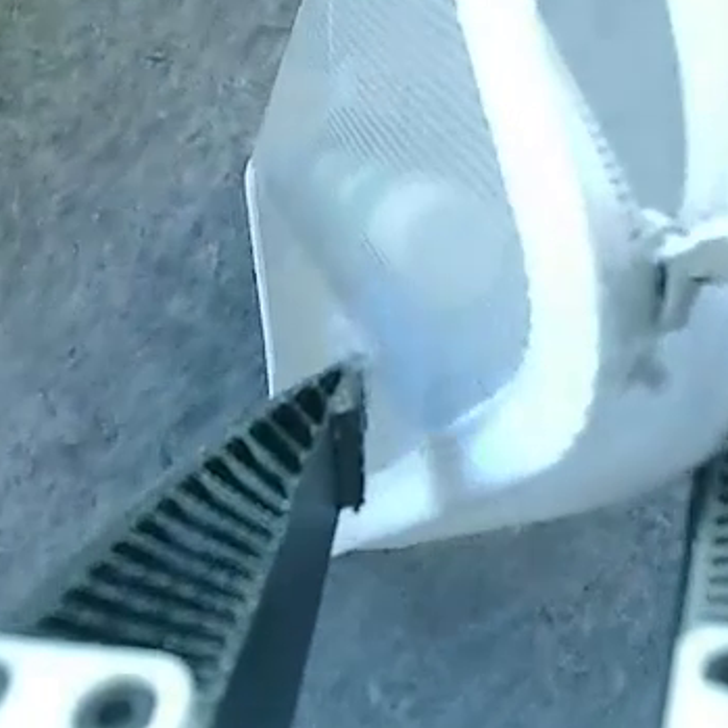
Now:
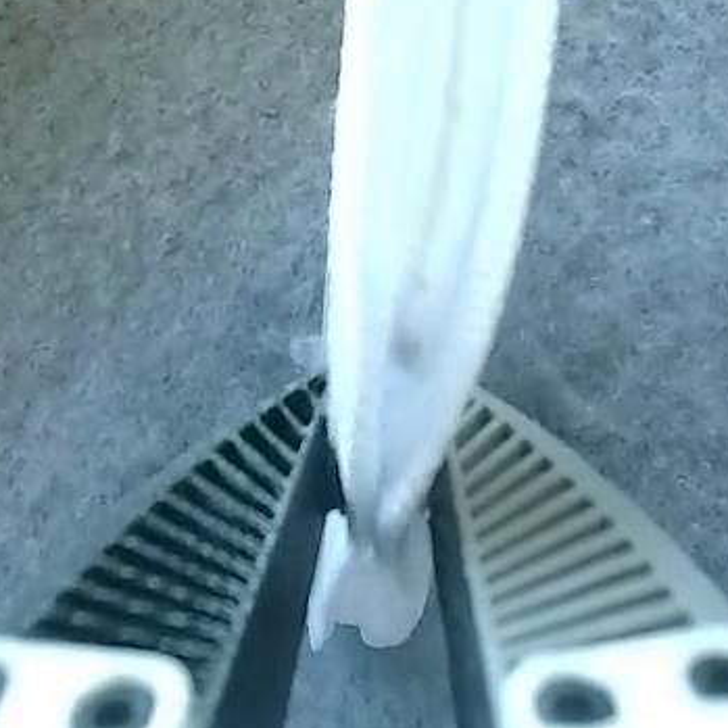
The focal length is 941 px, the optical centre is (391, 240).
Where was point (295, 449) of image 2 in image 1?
on the gripper
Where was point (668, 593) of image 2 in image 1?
on the gripper
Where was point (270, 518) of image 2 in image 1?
on the gripper
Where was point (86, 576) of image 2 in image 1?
on the gripper
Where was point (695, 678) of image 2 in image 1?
on the gripper
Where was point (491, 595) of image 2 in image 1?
on the gripper
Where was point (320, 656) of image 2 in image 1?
hidden
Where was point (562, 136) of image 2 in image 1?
hidden
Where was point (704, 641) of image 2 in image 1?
on the gripper
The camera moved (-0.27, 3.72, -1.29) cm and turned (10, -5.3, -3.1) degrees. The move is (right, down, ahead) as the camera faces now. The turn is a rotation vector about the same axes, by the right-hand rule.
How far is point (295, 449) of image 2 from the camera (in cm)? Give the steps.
Match in image 1: it moves with the camera, so can't triangulate
Depth ≈ 11.2 cm
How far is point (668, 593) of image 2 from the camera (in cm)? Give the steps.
Match in image 1: it moves with the camera, so can't triangulate
Depth ≈ 8.4 cm
